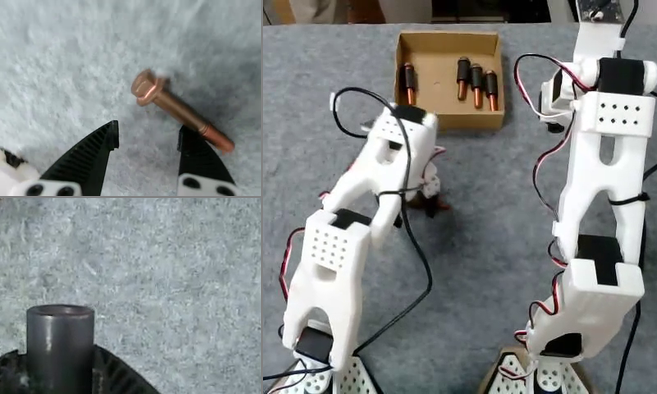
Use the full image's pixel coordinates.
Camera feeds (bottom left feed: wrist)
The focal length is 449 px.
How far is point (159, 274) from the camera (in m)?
0.256
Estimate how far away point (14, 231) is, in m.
0.257
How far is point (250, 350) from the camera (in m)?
0.260
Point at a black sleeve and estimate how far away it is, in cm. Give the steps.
Pixel: (58, 333)
Opposite edges: (27, 374), (92, 374)
Size in the image = 92 - 27 = 65 px
True size ≈ 1.8 cm
Depth = focal length * true size / size in the image = 449 * 1.8 / 65 = 12.4 cm
